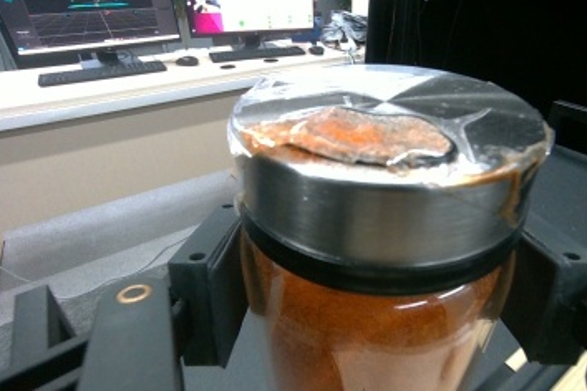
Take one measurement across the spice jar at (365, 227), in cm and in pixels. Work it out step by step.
Real size: about 5.4 cm
Edge pixels: (242, 227), (519, 227)
Apparent size = 519 - 242 = 277 px
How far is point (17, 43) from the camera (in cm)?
216.5
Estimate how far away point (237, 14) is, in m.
1.768
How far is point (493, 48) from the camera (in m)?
1.091
